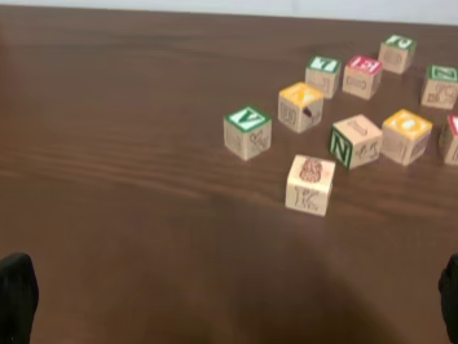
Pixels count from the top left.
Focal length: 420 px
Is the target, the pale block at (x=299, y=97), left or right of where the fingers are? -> Right, judging by the image.
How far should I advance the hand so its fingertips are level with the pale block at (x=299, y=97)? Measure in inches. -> 11.1 inches.
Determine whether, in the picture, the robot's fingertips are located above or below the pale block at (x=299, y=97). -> The robot's fingertips appear below the pale block at (x=299, y=97) in the picture.
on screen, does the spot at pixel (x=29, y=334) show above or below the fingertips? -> In the photo, the spot at pixel (x=29, y=334) is below the fingertips.
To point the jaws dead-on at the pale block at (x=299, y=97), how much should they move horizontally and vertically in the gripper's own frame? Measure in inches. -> Shift 2.3 inches to the right and 2.7 inches down.
